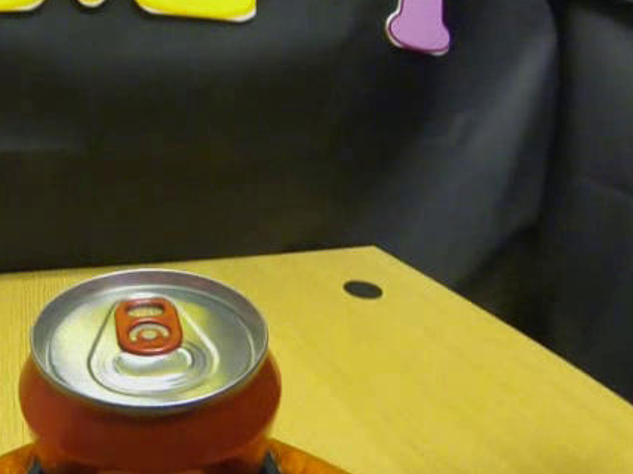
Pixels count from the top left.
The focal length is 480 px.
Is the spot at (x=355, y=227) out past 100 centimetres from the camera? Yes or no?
no
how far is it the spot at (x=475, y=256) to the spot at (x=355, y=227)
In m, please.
0.306 metres
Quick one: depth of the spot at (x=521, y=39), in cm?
77.5 centimetres
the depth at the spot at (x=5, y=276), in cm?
47.1 centimetres
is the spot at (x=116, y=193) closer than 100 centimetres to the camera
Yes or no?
yes
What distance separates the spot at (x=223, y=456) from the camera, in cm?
9.1 centimetres
